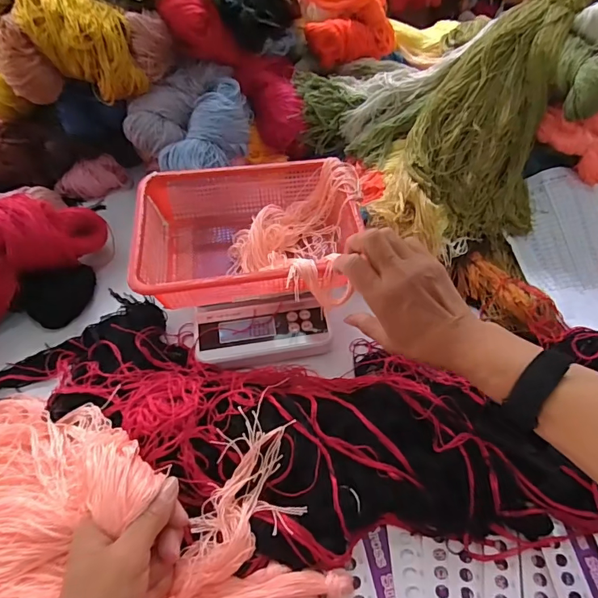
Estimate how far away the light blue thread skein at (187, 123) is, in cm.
60.2
